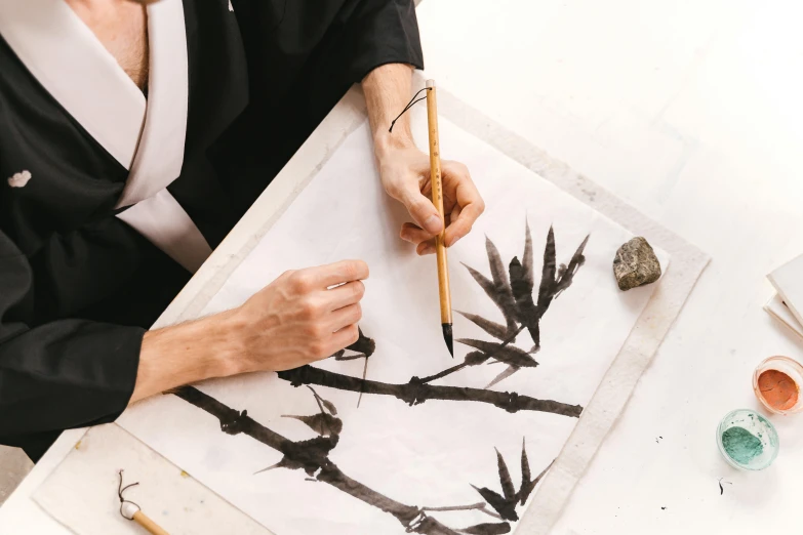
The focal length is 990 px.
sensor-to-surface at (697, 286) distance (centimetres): 93.3
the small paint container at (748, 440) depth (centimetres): 88.0
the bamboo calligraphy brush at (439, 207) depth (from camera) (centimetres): 89.5
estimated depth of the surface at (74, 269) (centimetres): 95.1
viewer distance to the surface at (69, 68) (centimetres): 80.7
